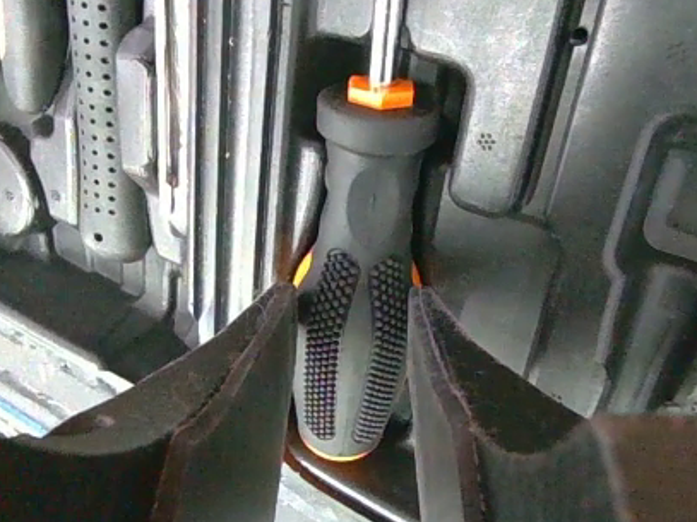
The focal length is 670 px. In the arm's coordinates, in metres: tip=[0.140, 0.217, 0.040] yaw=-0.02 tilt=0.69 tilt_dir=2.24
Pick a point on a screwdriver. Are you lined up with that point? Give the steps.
Screwdriver: at (357, 276)
Spot straight below the gripper: (351, 303)
Gap right in the picture ≈ 0.004 m
Gap up in the picture ≈ 0.009 m
Picture right, in the arm's axes = (cos(yaw), sin(yaw)) = (cos(-0.02), sin(-0.02)) = (1.000, -0.020)
Picture up, in the arm's axes = (-sin(yaw), cos(yaw)) = (0.020, 1.000)
Move = gap right * picture right + gap up * picture up = 0.004 * (1.000, -0.020) + 0.009 * (0.020, 1.000) = (0.004, 0.009) m
Goal = tip + move = (0.140, 0.217) + (0.004, 0.009) = (0.144, 0.226) m
Length of the move = sqrt(0.004^2 + 0.009^2) = 0.010 m
Lined up (within 0.02 m)? 0.010 < 0.02, so yes
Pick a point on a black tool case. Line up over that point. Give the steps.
Black tool case: at (668, 19)
Spot straight below the gripper: (351, 303)
Gap right in the picture ≈ 0.058 m
Gap up in the picture ≈ 0.062 m
Picture right, in the arm's axes = (cos(yaw), sin(yaw)) = (cos(-0.02), sin(-0.02)) = (1.000, -0.020)
Picture up, in the arm's axes = (-sin(yaw), cos(yaw)) = (0.020, 1.000)
Move = gap right * picture right + gap up * picture up = 0.058 * (1.000, -0.020) + 0.062 * (0.020, 1.000) = (0.059, 0.061) m
Goal = tip + move = (0.140, 0.217) + (0.059, 0.061) = (0.199, 0.278) m
Length of the move = sqrt(0.059^2 + 0.061^2) = 0.085 m
Lined up before the move (within 0.02 m)? 0.085 >= 0.02, so no
